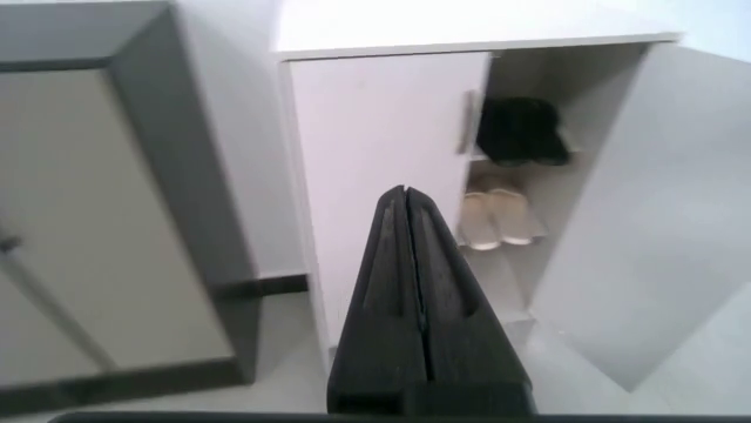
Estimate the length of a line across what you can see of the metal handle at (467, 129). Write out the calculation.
Physical size ~ 8.5 cm
Edges: (465, 153), (472, 90)
Apparent size = sqrt((472 - 465)**2 + (153 - 90)**2) = 63 px
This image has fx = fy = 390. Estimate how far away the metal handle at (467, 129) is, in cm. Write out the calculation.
Depth = focal length * physical size / apparent size = 390 * 8.5 / 63 = 52.6 cm
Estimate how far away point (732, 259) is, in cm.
50.5
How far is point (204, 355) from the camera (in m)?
0.78
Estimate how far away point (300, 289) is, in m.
1.08
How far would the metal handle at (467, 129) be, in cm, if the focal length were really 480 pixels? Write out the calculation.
Depth = focal length * physical size / apparent size = 480 * 8.5 / 63 = 64.8 cm
